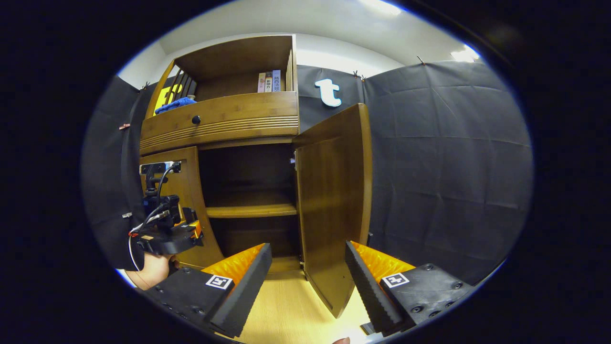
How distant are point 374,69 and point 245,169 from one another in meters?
1.616

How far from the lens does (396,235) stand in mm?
858

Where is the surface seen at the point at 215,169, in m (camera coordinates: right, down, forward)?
(-0.478, -0.035, 0.702)

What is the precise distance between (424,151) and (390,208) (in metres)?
0.492

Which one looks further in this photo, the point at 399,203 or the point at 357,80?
the point at 357,80

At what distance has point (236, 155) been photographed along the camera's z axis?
72.4cm

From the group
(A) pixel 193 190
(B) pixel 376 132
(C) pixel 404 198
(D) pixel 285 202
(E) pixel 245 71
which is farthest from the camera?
(B) pixel 376 132

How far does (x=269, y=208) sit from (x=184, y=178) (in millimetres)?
285

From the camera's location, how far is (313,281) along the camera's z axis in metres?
0.365

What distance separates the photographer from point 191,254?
0.359 m

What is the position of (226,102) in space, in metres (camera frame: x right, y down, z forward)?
(-0.229, -0.238, 0.343)

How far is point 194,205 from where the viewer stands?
0.354 m

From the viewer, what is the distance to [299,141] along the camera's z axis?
34.2 centimetres

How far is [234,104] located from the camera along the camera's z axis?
0.350 m

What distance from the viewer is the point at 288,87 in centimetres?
56.1

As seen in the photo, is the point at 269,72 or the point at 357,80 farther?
the point at 357,80

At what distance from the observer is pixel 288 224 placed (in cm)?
82.2

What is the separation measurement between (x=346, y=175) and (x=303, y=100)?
971mm

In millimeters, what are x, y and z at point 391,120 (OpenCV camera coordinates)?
(601, -448, 900)

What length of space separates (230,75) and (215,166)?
2.044 feet

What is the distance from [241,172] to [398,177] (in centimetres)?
95.3

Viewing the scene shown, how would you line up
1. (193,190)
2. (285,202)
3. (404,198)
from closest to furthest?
1. (193,190)
2. (285,202)
3. (404,198)

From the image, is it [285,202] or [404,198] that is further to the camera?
[404,198]
